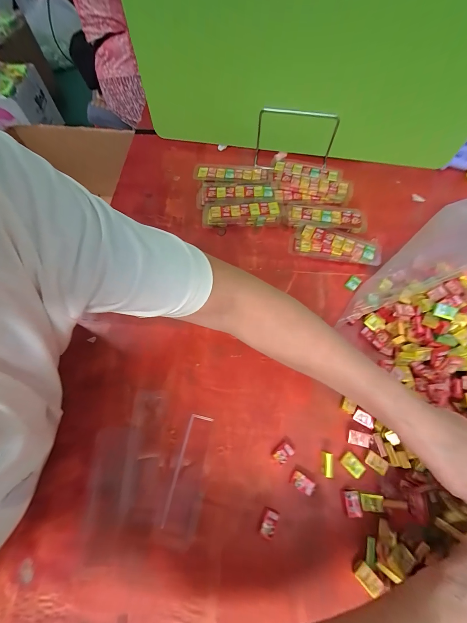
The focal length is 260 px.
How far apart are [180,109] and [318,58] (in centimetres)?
26.2

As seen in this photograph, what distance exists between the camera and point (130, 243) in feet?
0.651

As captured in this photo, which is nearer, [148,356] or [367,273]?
[148,356]

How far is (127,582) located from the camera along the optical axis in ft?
0.860

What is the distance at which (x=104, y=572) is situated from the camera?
0.264m

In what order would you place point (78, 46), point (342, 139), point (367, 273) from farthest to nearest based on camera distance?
point (78, 46)
point (342, 139)
point (367, 273)

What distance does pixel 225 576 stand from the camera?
268 mm

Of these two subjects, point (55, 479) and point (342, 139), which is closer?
point (55, 479)

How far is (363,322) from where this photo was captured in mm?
382

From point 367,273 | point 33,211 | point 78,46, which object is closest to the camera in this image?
point 33,211

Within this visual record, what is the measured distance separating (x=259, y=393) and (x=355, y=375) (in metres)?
0.140

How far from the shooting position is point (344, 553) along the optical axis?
276 mm

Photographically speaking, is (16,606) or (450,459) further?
(16,606)

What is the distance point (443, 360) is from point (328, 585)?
0.289m

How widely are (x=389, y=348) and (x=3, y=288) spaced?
0.425m

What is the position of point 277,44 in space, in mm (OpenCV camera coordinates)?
(54, -327, 315)

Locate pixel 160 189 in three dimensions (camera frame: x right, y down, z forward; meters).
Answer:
(-0.149, -0.249, 0.523)

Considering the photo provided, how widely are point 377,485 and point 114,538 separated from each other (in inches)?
11.79

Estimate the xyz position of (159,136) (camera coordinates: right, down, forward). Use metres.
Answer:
(-0.162, -0.385, 0.564)

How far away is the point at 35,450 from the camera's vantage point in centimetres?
23.8

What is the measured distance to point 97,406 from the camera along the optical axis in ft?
1.104

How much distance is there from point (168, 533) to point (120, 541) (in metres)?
0.051

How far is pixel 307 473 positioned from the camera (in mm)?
310
